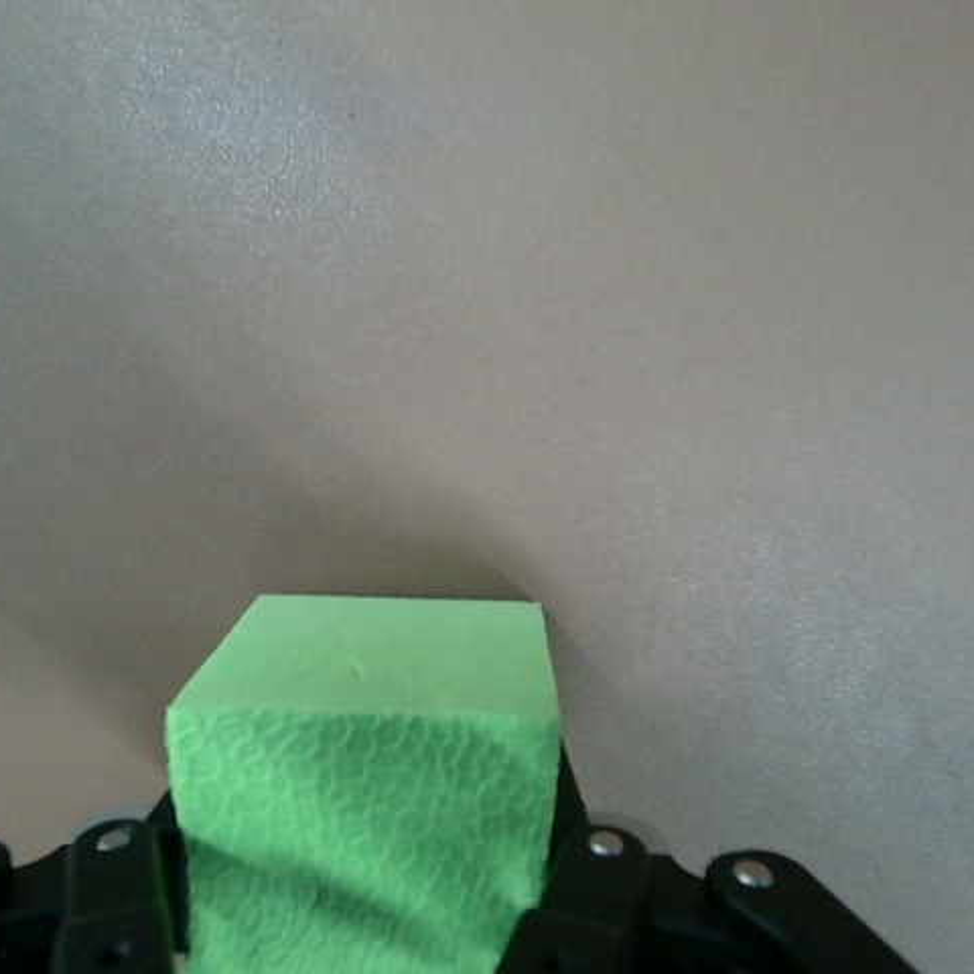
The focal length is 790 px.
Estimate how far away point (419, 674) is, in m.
0.12
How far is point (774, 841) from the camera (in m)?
0.17
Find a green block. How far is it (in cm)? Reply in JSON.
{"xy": [362, 745], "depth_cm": 10.9}
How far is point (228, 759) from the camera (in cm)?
11.0
